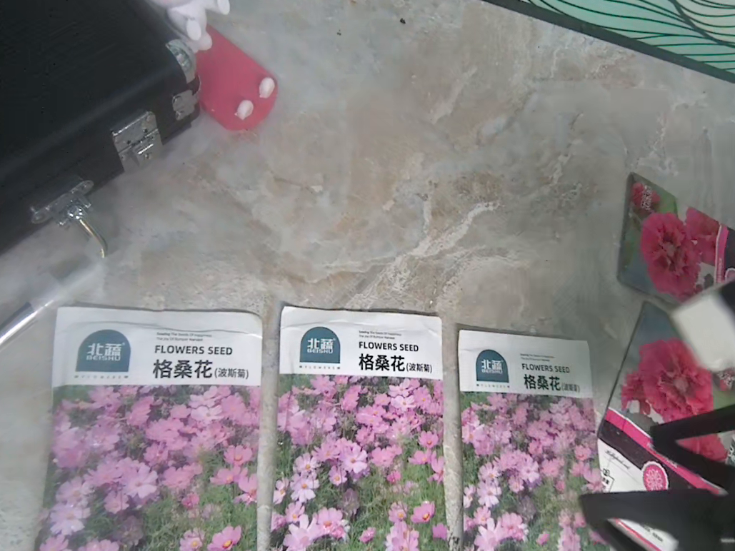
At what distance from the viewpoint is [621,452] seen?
35.0 centimetres

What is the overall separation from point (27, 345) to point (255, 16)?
27.0 centimetres

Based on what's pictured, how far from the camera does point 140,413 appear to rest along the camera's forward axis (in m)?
0.284

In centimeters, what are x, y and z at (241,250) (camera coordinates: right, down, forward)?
(-8.2, -1.5, 32.9)

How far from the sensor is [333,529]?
286 mm

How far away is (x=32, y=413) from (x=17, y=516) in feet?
0.159

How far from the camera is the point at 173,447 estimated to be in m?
0.283

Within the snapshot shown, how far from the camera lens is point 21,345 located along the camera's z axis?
0.280 meters

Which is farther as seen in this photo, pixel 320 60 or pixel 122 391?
pixel 320 60

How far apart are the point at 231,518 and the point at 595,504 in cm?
20.2

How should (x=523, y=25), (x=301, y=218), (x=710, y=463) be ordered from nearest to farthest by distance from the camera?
(x=710, y=463)
(x=301, y=218)
(x=523, y=25)

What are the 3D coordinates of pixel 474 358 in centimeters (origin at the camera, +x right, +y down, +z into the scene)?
(7.9, 5.8, 34.3)

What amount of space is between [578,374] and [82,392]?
1.088 feet

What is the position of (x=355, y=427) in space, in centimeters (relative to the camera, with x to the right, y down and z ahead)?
(-0.7, 9.3, 30.8)

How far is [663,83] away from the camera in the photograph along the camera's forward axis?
0.490 meters

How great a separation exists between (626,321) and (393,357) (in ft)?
0.689

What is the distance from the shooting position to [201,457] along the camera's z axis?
0.283 metres

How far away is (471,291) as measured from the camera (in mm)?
361

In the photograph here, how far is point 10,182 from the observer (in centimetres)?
25.2

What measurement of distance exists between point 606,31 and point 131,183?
0.481 meters

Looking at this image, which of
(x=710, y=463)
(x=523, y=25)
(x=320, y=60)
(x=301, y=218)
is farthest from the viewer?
(x=523, y=25)

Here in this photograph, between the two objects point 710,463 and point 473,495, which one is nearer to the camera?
point 710,463

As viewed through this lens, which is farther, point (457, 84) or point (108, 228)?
point (457, 84)
